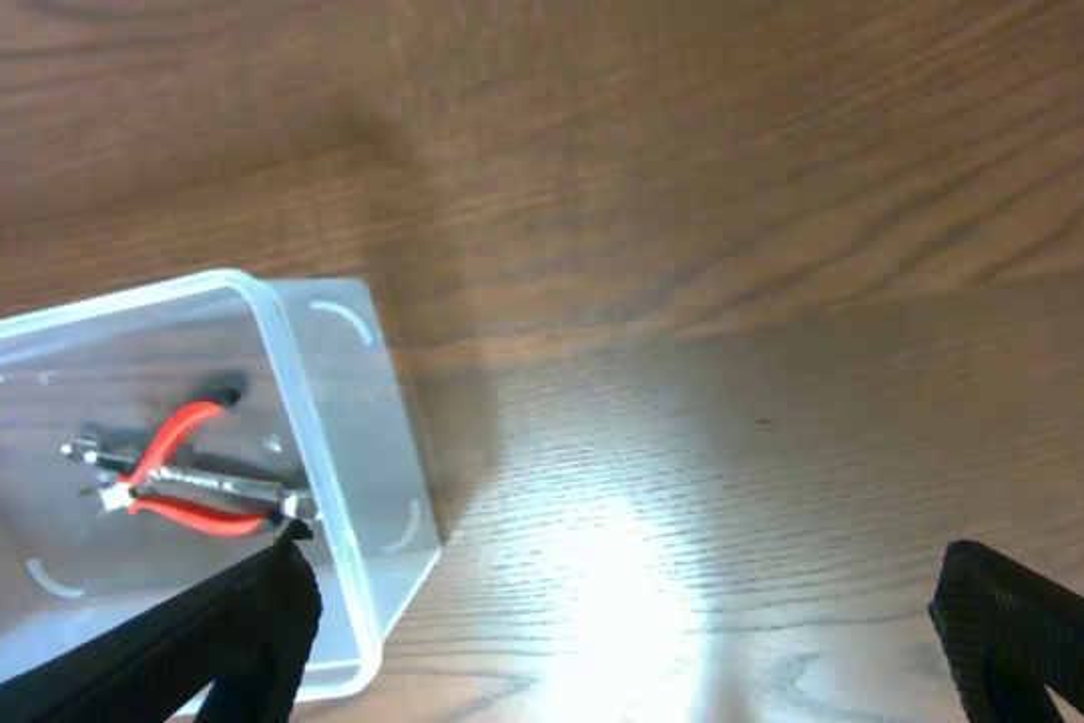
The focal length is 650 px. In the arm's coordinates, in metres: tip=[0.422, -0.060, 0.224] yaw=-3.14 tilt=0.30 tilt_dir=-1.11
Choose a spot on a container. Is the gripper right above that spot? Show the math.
Container: at (101, 360)
Spot straight below the gripper: (685, 353)
Error right in the image ≈ -0.335 m
Error up in the image ≈ -0.014 m
Image right, in the arm's axes = (cos(yaw), sin(yaw)) = (cos(-3.14), sin(-3.14)) = (-1.000, -0.002)
Image up, in the arm's axes = (-sin(yaw), cos(yaw)) = (0.002, -1.000)
Move = error right · image right + error up · image up = -0.335 · (-1.000, -0.002) + (-0.014) · (0.002, -1.000) = (0.335, 0.015) m
New position = tip + move = (0.422, -0.060) + (0.335, 0.015) = (0.757, -0.045) m
Length of the move = √(0.335² + 0.015²) = 0.335 m
Lined up (within 0.02 m)? 0.335 ≥ 0.02, so no
